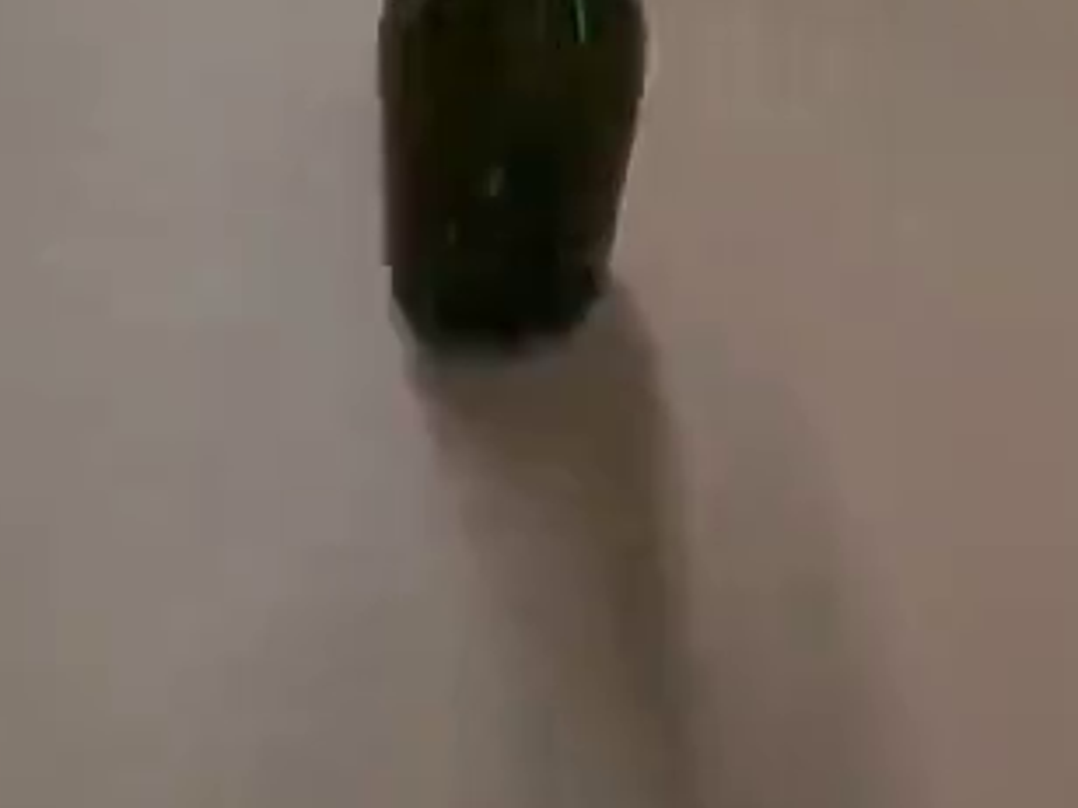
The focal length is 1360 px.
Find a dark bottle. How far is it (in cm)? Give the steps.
Position in the image: (512, 43)
Edge pixels: (386, 0), (638, 0)
Apparent size = 638 − 386 = 252 px
Physical size ≈ 7.8 cm
Depth = focal length × physical size / apparent size = 1360 × 7.8 / 252 = 42.1 cm
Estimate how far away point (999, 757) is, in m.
0.499
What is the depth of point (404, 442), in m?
0.503
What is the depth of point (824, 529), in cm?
52.2
